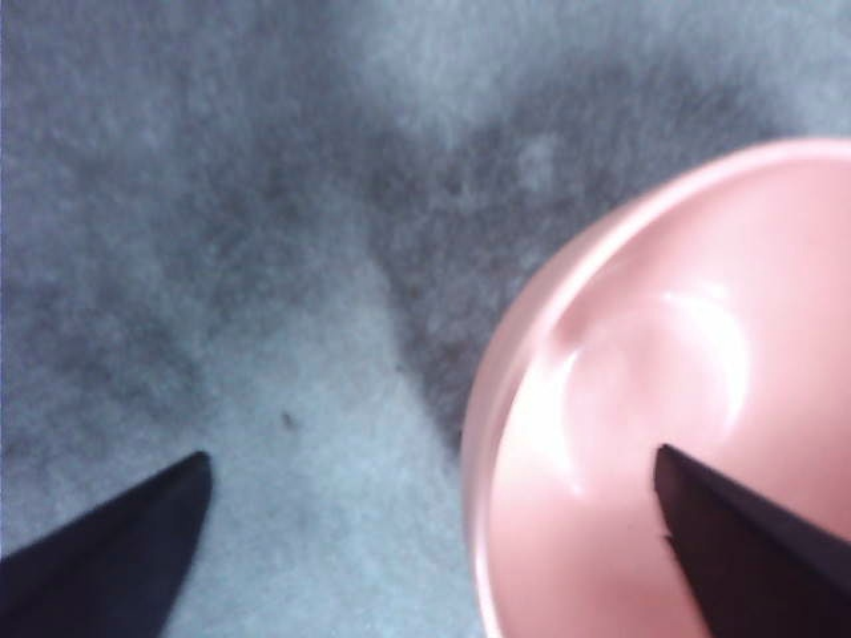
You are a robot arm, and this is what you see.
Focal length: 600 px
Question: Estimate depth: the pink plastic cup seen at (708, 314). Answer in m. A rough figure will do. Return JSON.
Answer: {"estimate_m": 0.15}

